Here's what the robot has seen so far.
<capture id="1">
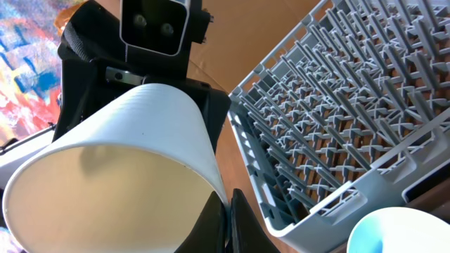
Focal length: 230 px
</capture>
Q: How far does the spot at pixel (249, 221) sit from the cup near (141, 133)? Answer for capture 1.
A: 4.6 centimetres
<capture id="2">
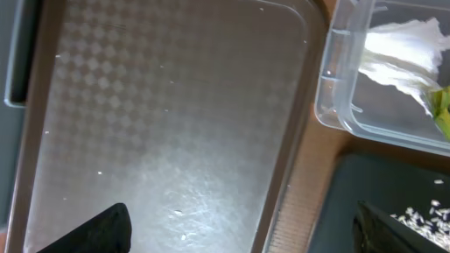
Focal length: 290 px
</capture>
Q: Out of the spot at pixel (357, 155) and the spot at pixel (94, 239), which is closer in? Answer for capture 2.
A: The spot at pixel (94, 239)
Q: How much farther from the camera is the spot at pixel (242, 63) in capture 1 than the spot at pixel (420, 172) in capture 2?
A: 65.1 centimetres
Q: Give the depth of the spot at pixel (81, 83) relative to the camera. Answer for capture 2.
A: 32.8 centimetres
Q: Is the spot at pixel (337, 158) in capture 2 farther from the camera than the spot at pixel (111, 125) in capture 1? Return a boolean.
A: True
